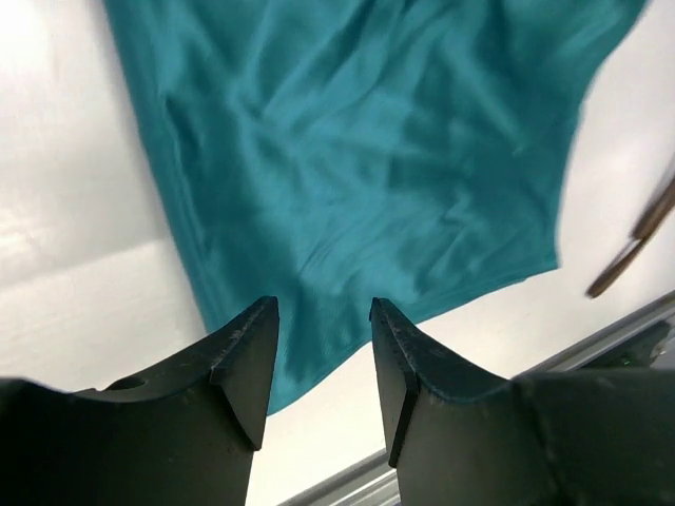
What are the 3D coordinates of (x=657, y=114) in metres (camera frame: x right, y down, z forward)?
(0.236, -0.108, 0.303)

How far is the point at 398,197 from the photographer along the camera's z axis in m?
0.224

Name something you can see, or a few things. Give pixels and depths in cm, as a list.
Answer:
- napkin (359, 148): 19.9 cm

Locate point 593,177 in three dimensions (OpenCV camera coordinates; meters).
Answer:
(0.188, -0.060, 0.303)

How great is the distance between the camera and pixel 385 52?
18.3 centimetres

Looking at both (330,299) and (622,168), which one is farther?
(622,168)

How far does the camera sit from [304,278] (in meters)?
0.217

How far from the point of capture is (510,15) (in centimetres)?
20.4

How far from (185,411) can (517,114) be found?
0.791 ft

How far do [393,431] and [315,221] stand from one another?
0.437 feet

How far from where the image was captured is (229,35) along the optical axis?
15.1cm

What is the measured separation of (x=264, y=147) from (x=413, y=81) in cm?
8.0

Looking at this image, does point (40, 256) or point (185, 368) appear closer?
point (185, 368)

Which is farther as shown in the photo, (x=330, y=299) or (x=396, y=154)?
(x=330, y=299)

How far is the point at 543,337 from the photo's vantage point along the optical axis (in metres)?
0.384

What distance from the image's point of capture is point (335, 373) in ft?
0.885

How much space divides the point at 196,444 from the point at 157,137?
0.125 meters

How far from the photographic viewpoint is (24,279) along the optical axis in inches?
6.21
